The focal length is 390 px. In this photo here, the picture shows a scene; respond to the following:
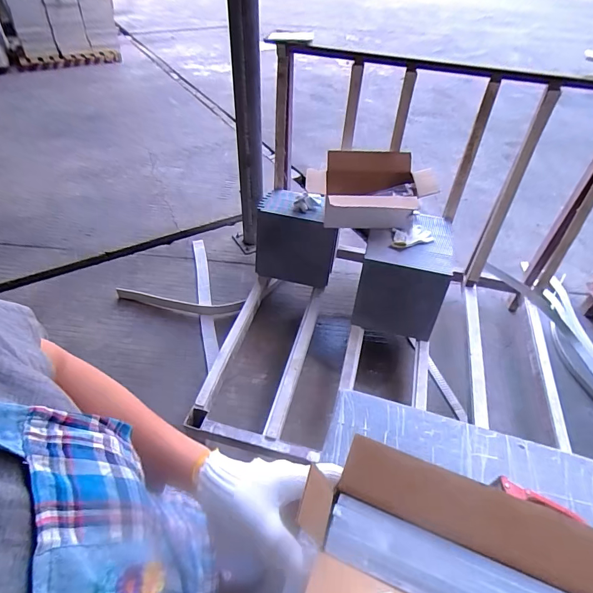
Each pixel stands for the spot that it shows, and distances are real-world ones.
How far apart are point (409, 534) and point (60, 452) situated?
0.302m

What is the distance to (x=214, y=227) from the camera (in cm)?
234.9

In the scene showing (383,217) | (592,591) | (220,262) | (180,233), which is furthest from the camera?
(180,233)

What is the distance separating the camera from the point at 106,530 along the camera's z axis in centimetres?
21.7

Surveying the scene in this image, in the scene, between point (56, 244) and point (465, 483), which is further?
point (56, 244)

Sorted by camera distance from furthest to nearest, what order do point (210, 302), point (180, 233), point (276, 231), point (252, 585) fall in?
point (180, 233)
point (210, 302)
point (276, 231)
point (252, 585)

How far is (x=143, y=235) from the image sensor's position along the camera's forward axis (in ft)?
7.396

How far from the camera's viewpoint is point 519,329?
178.1cm

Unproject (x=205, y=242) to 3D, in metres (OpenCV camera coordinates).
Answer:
(-0.507, -0.304, 2.178)

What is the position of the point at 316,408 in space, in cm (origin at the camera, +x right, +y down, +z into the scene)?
(7.7, 43.3, 151.1)

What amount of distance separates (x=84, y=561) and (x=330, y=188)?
1426mm

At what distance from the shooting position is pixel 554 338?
5.717ft

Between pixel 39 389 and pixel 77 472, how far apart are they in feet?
0.190

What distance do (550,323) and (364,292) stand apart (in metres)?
0.915

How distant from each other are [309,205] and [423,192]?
435mm

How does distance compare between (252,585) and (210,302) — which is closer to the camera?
(252,585)

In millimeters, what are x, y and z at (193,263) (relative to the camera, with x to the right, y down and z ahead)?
(-545, -177, 2065)

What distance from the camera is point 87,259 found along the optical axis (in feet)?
7.037

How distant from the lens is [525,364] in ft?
5.226

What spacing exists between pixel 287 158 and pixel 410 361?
3.289 ft

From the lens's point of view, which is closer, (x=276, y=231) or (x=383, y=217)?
(x=383, y=217)

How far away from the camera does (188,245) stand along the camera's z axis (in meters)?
2.166

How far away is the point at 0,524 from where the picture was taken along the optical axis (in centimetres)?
18.0
